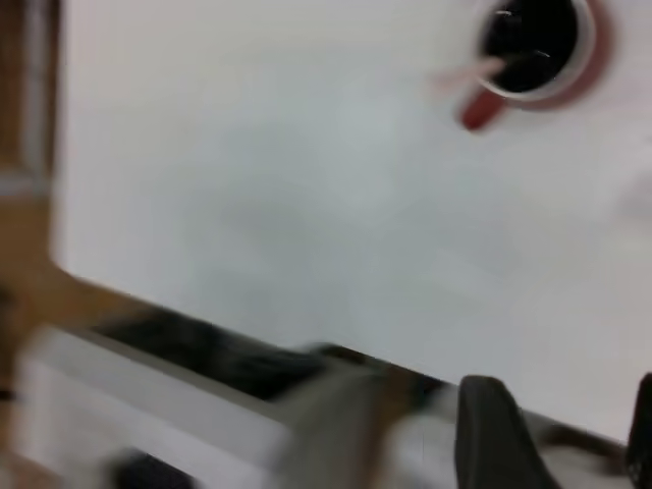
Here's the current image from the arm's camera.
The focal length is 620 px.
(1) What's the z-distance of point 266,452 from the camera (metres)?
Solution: 0.64 metres
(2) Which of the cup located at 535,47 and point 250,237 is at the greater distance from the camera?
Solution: point 250,237
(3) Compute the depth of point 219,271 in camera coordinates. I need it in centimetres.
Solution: 73 centimetres
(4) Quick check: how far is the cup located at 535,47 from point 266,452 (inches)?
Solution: 18 inches
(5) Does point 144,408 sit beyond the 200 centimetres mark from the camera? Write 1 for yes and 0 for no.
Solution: 0
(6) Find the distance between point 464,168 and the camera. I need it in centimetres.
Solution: 55 centimetres
